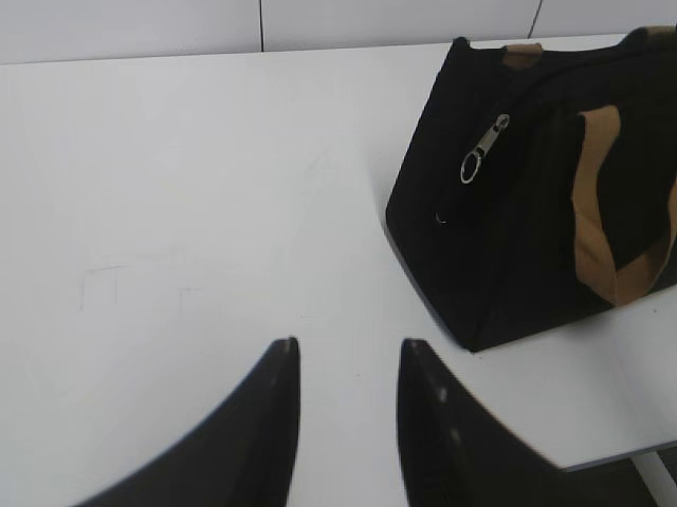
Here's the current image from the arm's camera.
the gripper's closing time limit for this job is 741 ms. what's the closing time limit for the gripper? the closing time limit is 741 ms.
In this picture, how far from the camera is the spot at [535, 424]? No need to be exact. Depth: 14 in.
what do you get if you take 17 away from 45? 28
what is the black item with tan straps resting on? the black item with tan straps is on the white table.
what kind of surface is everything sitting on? a plain white tabletop
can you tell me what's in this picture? a black bag with tan straps and a silver zipper pull lies on a white table, with two dark gripper fingers at the bottom of the view.
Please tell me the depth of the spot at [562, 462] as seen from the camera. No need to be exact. Roughly 14 in.
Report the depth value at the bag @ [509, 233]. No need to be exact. It's roughly 13 in from the lens.
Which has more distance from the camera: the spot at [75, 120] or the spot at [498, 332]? The farther one is the spot at [75, 120].
